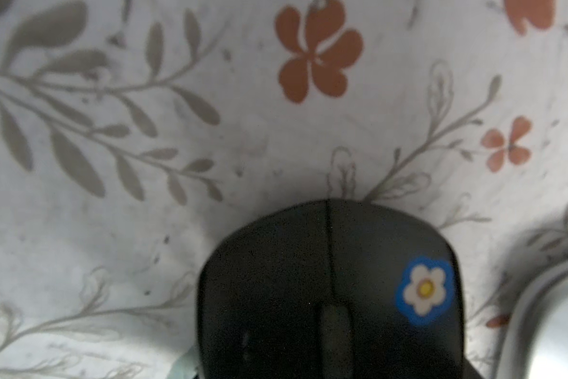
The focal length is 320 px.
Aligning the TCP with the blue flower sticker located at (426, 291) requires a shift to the right.
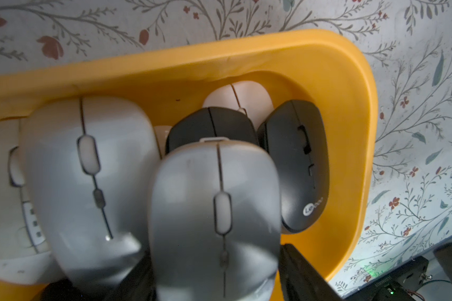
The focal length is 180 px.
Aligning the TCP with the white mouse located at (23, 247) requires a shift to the left.
